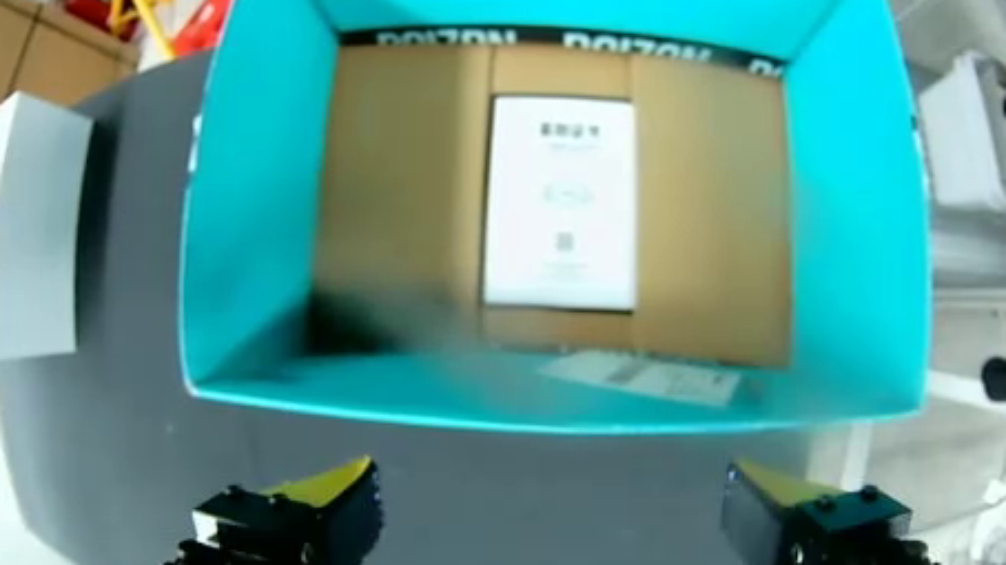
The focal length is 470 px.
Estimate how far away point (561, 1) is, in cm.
28.7
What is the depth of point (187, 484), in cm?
34.5
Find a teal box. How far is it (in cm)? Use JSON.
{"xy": [224, 180], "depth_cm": 21.6}
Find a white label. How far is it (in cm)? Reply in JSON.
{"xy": [561, 202], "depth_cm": 34.7}
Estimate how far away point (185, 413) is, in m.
0.345
